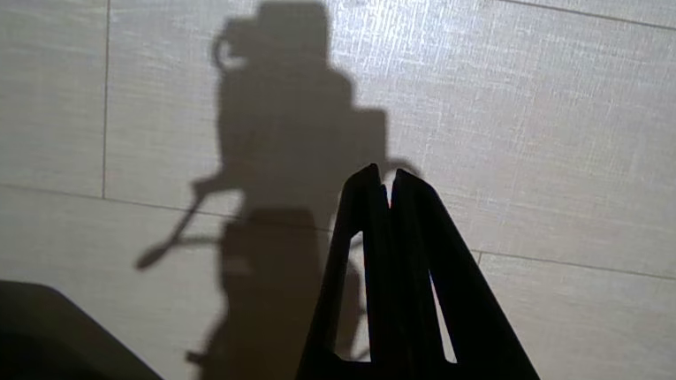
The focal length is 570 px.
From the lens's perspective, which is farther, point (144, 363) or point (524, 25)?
point (144, 363)

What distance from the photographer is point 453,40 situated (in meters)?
0.427

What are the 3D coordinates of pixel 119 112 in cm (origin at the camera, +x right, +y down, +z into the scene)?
(-16.9, -6.0, 44.3)

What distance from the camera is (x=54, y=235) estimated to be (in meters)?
0.472

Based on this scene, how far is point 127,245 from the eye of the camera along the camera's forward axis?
1.556 feet

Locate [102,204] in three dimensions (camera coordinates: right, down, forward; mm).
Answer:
(-192, 12, 465)

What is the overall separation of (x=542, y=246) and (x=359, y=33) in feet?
0.754

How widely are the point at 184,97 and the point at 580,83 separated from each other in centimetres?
30.3

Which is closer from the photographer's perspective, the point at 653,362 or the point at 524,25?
the point at 524,25

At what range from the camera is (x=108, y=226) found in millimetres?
470

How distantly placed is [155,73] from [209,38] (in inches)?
1.98

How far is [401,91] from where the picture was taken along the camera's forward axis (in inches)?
17.25

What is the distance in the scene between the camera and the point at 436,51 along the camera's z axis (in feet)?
1.407

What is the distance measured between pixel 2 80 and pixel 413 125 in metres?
0.316

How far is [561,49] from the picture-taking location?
428mm

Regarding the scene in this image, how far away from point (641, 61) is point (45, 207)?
0.482 metres

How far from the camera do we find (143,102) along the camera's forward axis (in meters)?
0.441

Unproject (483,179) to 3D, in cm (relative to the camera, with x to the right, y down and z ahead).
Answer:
(11.7, -0.8, 45.9)

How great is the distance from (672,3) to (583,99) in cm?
9.0

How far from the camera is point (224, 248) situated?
47.6 centimetres
